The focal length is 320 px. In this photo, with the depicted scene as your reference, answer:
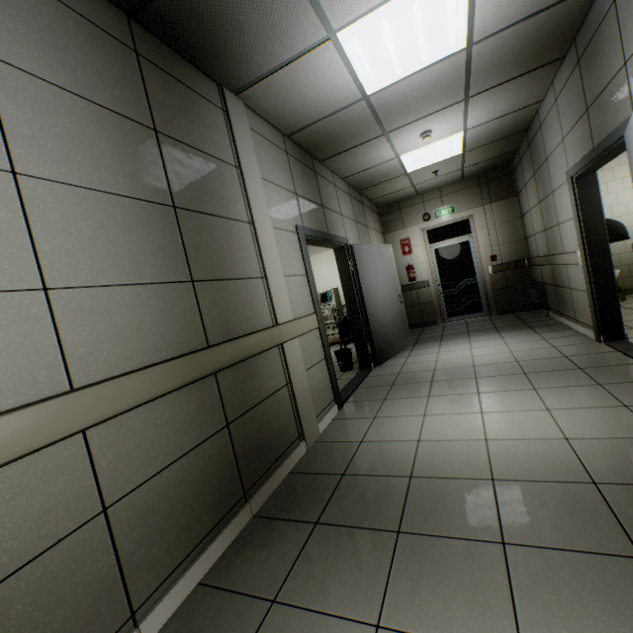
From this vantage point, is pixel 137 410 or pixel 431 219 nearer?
pixel 137 410

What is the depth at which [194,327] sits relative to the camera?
2.00 meters

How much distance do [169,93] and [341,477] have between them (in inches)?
118

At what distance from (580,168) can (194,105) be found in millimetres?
4048

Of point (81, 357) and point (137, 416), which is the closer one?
point (81, 357)

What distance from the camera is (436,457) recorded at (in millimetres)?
2330

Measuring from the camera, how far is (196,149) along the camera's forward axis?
2318 millimetres

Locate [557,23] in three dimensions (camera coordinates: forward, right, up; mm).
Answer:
(2881, 2192, 2669)

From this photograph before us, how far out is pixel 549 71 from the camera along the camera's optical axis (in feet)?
12.0

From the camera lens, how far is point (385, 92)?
334 centimetres

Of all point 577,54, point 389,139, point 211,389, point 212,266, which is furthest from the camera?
point 389,139

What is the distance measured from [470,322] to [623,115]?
517cm

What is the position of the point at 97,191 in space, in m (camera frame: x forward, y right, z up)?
(1.60, -1.11, 0.63)

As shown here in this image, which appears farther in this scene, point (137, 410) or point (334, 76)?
point (334, 76)

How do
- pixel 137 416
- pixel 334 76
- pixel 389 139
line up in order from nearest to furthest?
1. pixel 137 416
2. pixel 334 76
3. pixel 389 139

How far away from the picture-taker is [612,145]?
2859 mm

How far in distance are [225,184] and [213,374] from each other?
1.54 m

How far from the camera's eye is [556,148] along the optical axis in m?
4.23

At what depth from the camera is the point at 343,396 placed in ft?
13.5

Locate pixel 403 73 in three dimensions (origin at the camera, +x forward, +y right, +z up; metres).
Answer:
(3.10, 0.85, 2.38)

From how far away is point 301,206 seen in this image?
151 inches

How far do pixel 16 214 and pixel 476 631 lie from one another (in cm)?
240

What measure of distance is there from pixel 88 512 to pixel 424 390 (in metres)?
3.29
